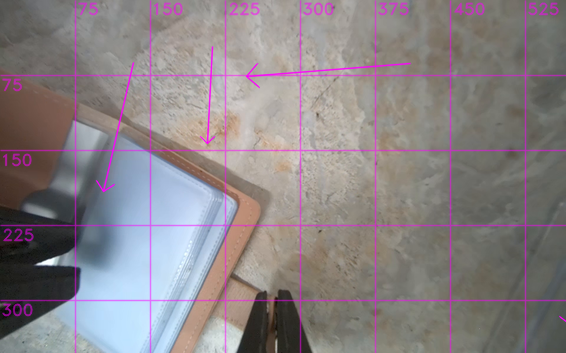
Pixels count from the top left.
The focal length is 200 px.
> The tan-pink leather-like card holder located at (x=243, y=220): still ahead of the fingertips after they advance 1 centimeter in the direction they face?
Yes
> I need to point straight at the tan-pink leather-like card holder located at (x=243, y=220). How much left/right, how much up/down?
1.4 centimeters to the left and 2.9 centimeters up
